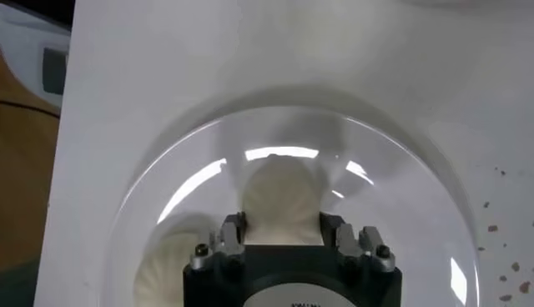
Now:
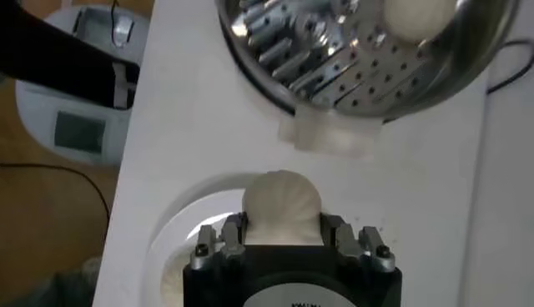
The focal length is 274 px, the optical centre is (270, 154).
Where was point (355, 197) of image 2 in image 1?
[499, 132]
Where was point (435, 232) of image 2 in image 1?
out of view
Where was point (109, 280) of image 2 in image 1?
[59, 268]
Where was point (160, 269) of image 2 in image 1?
[138, 253]
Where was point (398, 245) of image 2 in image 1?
out of view
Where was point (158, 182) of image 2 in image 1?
[134, 101]
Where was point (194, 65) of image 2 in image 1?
out of view
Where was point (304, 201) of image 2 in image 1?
moved
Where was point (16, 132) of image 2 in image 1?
[10, 81]
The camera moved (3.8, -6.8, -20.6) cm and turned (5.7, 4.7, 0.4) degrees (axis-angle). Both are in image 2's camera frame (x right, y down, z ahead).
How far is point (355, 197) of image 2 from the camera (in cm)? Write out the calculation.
In image 1: (499, 132)
Lens distortion: small
Without the rotation = (499, 132) rotated by (-5.7, -4.7, -0.4) degrees = (463, 158)
Shift in x = 463 - 355 = 108 px
Pixels from centre = 463 - 270 = 193 px
Depth = (focal length * move right - pixels from centre * move ahead) / shift = (274 * 3.8 - 193 * (-20.6)) / 108 = (1041.2 - (-3975.8)) / 108 = 5017 / 108 = 46.5 cm
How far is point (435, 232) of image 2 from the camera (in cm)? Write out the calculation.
In image 1: out of view, so can't triangulate
Depth: about 46.3 cm
